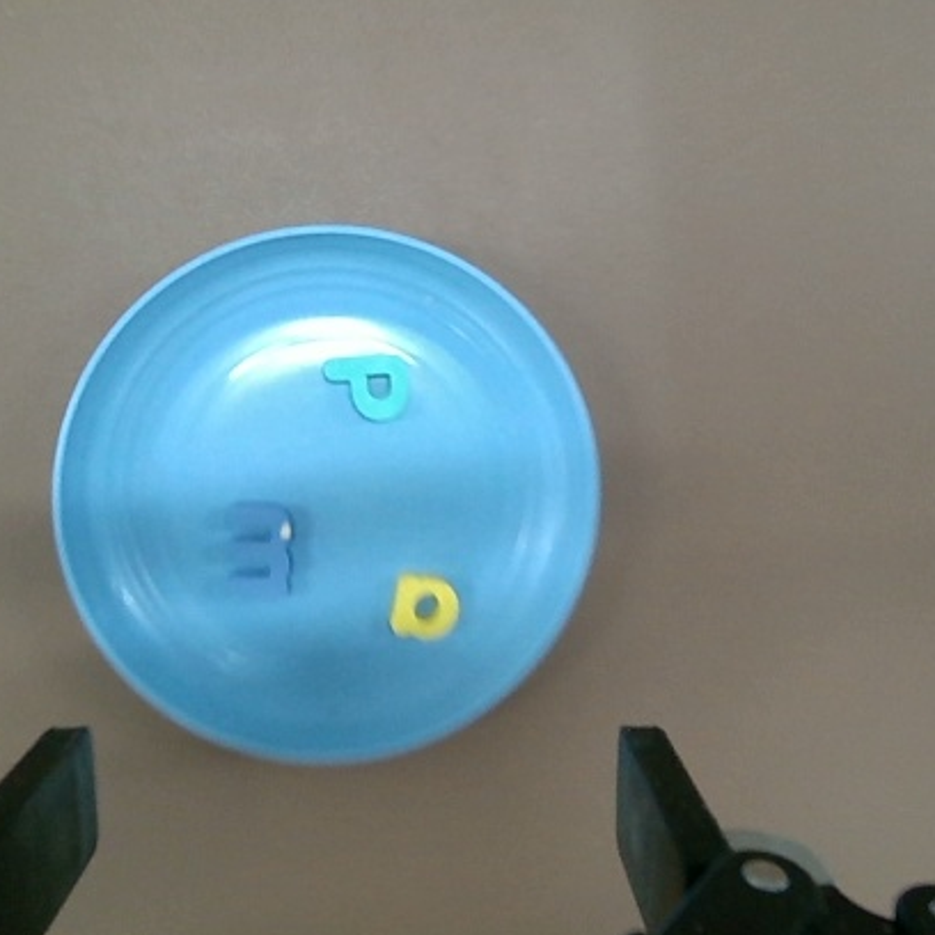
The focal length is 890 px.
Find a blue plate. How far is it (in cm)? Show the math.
Pixel: (328, 486)
Opposite edges: (53, 495), (599, 495)
Size in the image = 599 - 53 = 546 px
Physical size ≈ 19.8 cm
Depth = focal length * physical size / size in the image = 890 * 19.8 / 546 = 32.3 cm
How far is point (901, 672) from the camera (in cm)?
38.3
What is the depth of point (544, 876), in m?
0.372
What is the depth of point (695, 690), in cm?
37.3
